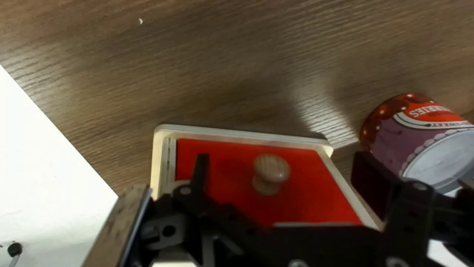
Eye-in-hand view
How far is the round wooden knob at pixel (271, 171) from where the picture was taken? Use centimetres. Looking through the camera, the round wooden knob at pixel (271, 171) is about 16.5 centimetres away.
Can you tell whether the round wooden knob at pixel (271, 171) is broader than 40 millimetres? no
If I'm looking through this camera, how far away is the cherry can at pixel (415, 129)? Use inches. Measured from the camera, the cherry can at pixel (415, 129) is 7.0 inches away.
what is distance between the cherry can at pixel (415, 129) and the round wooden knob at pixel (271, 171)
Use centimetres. The round wooden knob at pixel (271, 171) lies at a distance from the cherry can at pixel (415, 129) of about 9.9 centimetres.
